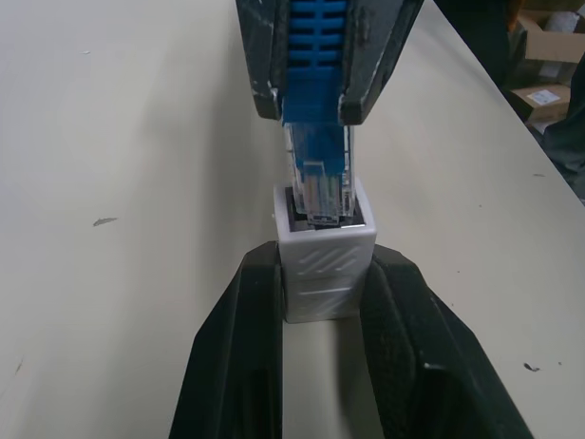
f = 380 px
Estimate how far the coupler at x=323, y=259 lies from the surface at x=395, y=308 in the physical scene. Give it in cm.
My estimate is 1.9 centimetres.
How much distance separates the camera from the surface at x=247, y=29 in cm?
Looks like 6.1 centimetres.
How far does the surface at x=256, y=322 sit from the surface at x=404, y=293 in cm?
Just about 2.8 centimetres.
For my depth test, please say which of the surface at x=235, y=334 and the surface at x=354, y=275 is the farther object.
It's the surface at x=354, y=275.
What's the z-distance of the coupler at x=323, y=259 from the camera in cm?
That's 8.1 centimetres.
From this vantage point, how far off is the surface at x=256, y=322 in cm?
Estimated at 6.6 centimetres.
